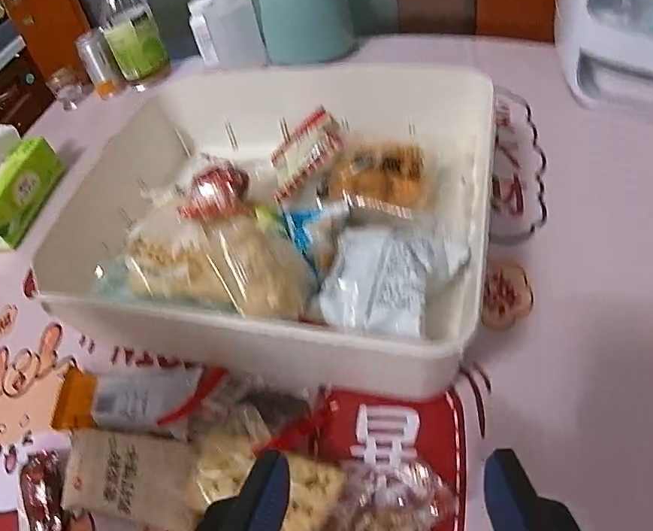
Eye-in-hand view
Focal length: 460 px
- Between the surface at x=405, y=482 and the surface at x=488, y=129, which is nearer the lens? Tell me briefly.
- Should be the surface at x=405, y=482.
- Between the surface at x=519, y=138 and the surface at x=528, y=333, which is nearer the lens? Tell me briefly.
- Should be the surface at x=528, y=333.
- Between the surface at x=567, y=20 and the surface at x=647, y=464, which is nearer the lens? Tell me briefly.
- Should be the surface at x=647, y=464.
- Checking: how far is the surface at x=567, y=20 from the surface at x=528, y=333? In metres, please. Tell me briefly.
- 0.341 m
- camera to the surface at x=566, y=122 distance pls
In metres, please. Tell me briefly.
- Around 0.408 m.
